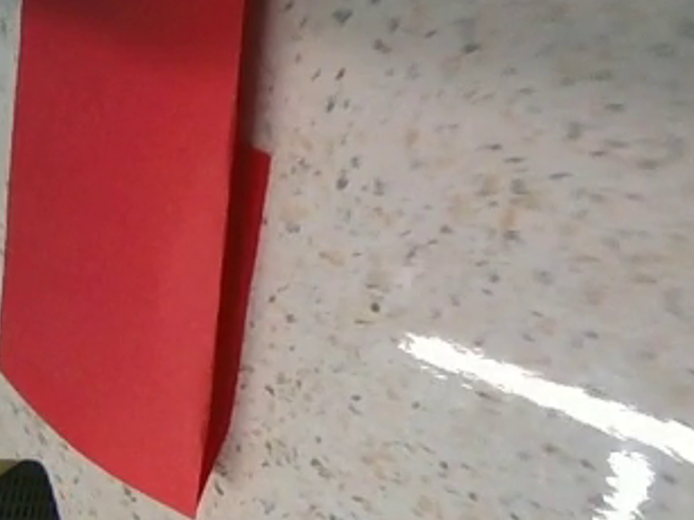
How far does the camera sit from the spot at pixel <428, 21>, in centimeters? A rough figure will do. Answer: 17cm or so.
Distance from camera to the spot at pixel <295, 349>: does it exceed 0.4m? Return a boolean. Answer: false
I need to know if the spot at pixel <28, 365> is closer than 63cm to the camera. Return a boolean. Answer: true
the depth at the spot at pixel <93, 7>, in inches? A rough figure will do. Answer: Looks like 9in.
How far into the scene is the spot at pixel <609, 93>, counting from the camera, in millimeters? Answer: Somewhere near 147mm.
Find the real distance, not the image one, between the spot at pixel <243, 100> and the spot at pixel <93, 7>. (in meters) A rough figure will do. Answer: Around 0.05m.
